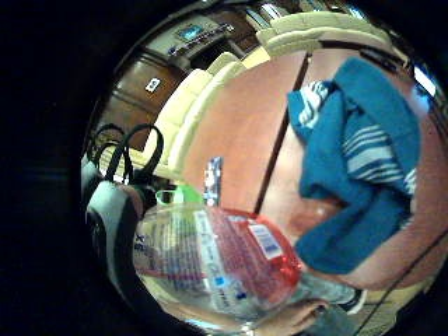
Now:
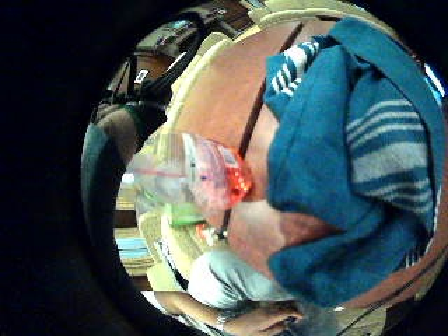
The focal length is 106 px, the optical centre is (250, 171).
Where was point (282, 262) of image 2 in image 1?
[309, 241]
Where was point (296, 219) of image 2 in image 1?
[316, 205]
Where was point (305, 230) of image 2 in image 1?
[323, 212]
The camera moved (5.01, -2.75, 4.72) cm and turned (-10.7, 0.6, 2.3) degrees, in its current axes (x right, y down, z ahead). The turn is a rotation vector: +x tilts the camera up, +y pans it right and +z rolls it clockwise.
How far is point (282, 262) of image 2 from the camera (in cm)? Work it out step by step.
In image 1: (309, 241)
Lens distortion: too large to triangulate
Estimated depth: about 8.8 cm
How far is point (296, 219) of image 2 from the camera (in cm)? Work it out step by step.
In image 1: (316, 205)
Lens distortion: too large to triangulate
Estimated depth: about 9.6 cm
